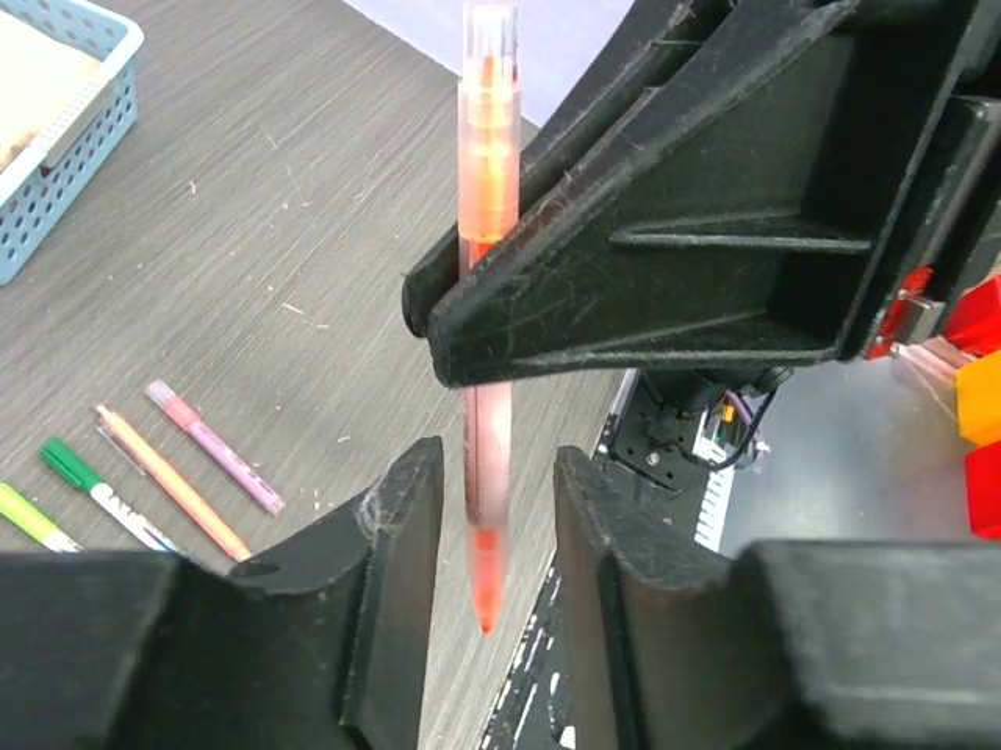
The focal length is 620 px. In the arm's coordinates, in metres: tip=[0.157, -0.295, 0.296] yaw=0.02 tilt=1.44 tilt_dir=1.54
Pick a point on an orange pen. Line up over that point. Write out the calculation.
Orange pen: at (165, 475)
Where the gripper would land: (492, 447)
Error right in the image ≈ -0.117 m
Error up in the image ≈ 0.080 m (measured parallel to the ground, though from here the point appears below the landing spot)
Image right, in the arm's axes = (cos(yaw), sin(yaw)) = (cos(0.02), sin(0.02)) = (1.000, 0.020)
Image up, in the arm's axes = (-sin(yaw), cos(yaw)) = (-0.020, 1.000)
Move = error right * image right + error up * image up = -0.117 * (1.000, 0.020) + 0.080 * (-0.020, 1.000) = (-0.119, 0.078) m
New position = tip + move = (0.157, -0.295) + (-0.119, 0.078) = (0.038, -0.217) m
Length of the move = sqrt((-0.119)^2 + 0.078^2) = 0.142 m
Already lined up (within 0.02 m)? 0.142 >= 0.02, so no
